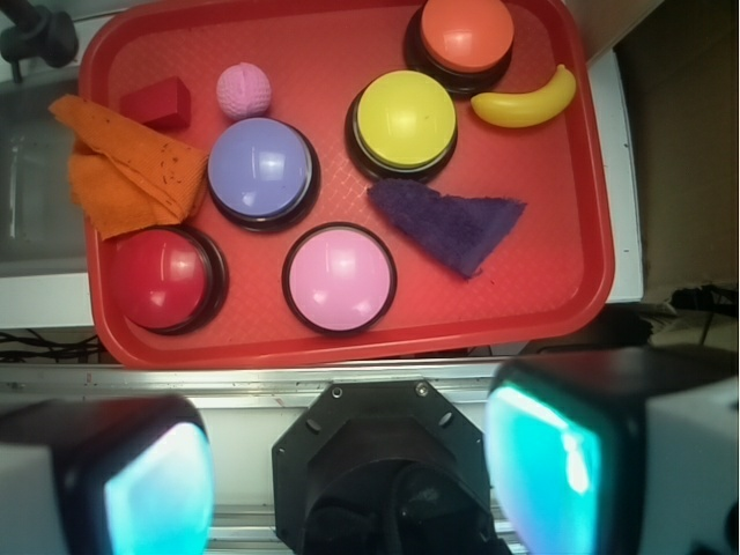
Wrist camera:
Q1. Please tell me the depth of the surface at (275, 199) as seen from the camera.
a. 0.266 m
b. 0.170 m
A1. a

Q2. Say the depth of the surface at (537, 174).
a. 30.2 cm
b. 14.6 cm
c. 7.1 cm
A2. a

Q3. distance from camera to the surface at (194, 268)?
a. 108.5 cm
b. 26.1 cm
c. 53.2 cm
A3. b

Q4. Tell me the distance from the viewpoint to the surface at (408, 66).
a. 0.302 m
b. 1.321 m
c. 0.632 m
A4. a

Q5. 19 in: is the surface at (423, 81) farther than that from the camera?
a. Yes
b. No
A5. b

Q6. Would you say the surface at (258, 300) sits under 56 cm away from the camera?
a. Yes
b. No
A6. a

